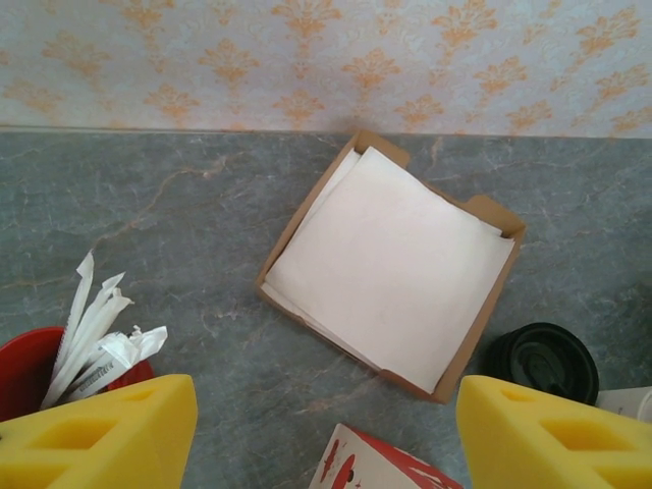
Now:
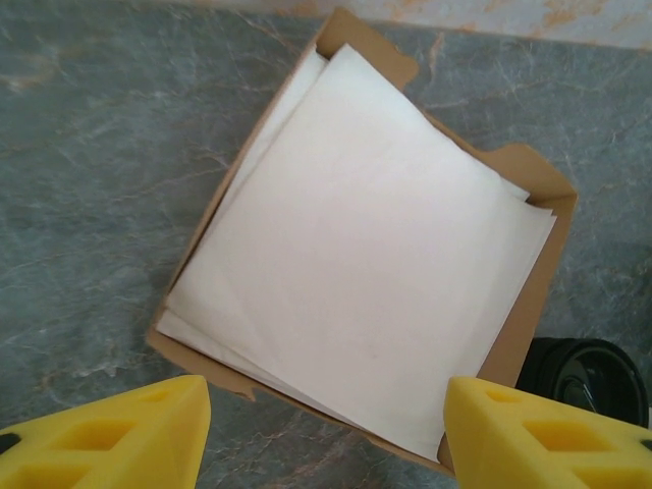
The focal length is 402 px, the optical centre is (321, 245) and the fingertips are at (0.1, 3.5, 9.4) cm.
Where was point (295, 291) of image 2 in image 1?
[337, 278]
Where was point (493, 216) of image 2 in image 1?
[474, 244]
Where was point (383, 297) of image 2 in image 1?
[393, 288]
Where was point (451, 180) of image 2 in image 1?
[442, 221]
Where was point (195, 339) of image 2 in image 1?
[278, 299]
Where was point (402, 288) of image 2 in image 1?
[407, 284]
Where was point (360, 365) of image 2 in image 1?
[376, 326]
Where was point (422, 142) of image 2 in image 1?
[422, 198]
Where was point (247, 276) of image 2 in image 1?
[309, 267]
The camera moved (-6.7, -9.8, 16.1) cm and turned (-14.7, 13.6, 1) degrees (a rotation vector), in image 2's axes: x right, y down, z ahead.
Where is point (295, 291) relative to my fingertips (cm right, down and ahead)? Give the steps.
In image 1: (337, 278)
Lens distortion: small
With the camera's turn undone = (337, 278) rotated by (14.7, -13.6, -1) degrees = (239, 174)
Parallax in y = 174 - 291 = -117 px
Pixels from centre = 174 - 245 = -71 px
Depth = (focal length * move down - pixels from centre * move ahead) / parallax = (402 * (-9.8) - (-71) * 16.1) / (-117) = (-3939.6 - (-1143.1)) / (-117) = -2796.5 / (-117) = 23.9 cm
Right of the camera = (x - centre x) * depth / focal length = (295 - 321) * 23.9 / 402 = -1.5 cm
Down from the camera = (y - centre y) * depth / focal length = (291 - 245) * 23.9 / 402 = 2.7 cm
Offset = (right, down, depth) - fingertips = (-1.5, 2.7, 23.9) - (0.1, 3.5, 9.4) = (-1.6, -0.8, 14.5) cm
Would closing now pinch that exact spot? no
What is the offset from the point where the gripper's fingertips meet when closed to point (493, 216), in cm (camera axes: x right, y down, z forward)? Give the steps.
In image 1: (474, 244)
Lens distortion: small
With the camera's turn undone = (474, 244) rotated by (14.7, -13.6, -1) degrees = (374, 139)
Parallax in x = 374 - 493 = -119 px
Pixels from centre = 374 - 321 = 53 px
Depth = (focal length * move right - pixels from centre * move ahead) / parallax = (402 * (-6.7) - 53 * 16.1) / (-119) = (-2693.4 - 853.3) / (-119) = -3546.7 / (-119) = 29.8 cm
Right of the camera = (x - centre x) * depth / focal length = (493 - 321) * 29.8 / 402 = 12.8 cm
Down from the camera = (y - centre y) * depth / focal length = (216 - 245) * 29.8 / 402 = -2.1 cm
Offset = (right, down, depth) - fingertips = (12.8, -2.1, 29.8) - (0.1, 3.5, 9.4) = (12.7, -5.6, 20.4) cm
Would closing now pinch that exact spot? no
